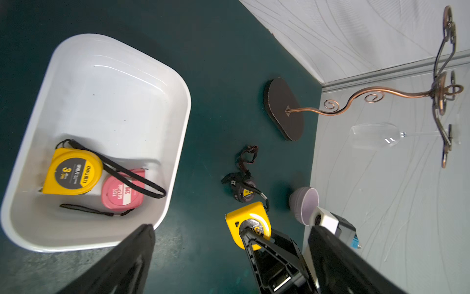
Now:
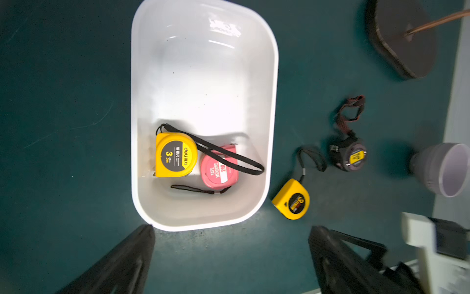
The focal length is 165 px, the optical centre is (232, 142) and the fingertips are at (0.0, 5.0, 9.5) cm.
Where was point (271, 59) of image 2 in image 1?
[184, 106]
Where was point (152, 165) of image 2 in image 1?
[41, 180]
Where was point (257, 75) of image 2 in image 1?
[175, 114]
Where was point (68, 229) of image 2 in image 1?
out of view
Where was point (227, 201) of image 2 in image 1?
[125, 224]
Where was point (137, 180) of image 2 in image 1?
[14, 194]
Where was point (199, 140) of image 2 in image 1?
[107, 161]
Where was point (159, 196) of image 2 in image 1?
[41, 214]
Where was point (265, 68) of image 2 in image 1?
[180, 112]
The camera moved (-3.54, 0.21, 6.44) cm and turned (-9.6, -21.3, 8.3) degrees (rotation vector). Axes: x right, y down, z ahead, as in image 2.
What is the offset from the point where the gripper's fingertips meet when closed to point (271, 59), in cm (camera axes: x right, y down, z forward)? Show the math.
In image 1: (184, 106)
Lens distortion: small
Without the rotation = (184, 106) rotated by (9.6, 21.3, -8.3) degrees = (239, 81)
Disparity in x = 239 - 271 = -32 px
Pixels from centre = 239 - 232 = 7 px
Depth = (focal length * move right - pixels from centre * move ahead) / disparity = (165 * (-3.54) - 7 * 6.44) / (-32) = (-584.1 - 45.08) / (-32) = -629.18 / (-32) = 19.7 cm
Right of the camera: about 4.7 cm
Down from the camera: about -9.3 cm
Offset = (right, down, depth) - fingertips = (4.7, -9.3, 19.7) - (0.0, 5.0, 9.5) = (4.7, -14.3, 10.2) cm
Is that point where the fingertips would close? no
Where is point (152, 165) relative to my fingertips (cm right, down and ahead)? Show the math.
In image 1: (41, 180)
Lens distortion: small
Without the rotation = (41, 180) rotated by (9.6, 21.3, -8.3) degrees = (151, 161)
Disparity in y = 161 - 165 = -4 px, too small to triangulate
Depth by eye: about 22.1 cm
Right of the camera: about -10.7 cm
Down from the camera: about 2.9 cm
Offset = (right, down, depth) - fingertips = (-10.7, 2.9, 22.1) - (0.0, 5.0, 9.5) = (-10.7, -2.1, 12.6) cm
Is that point where the fingertips would close? no
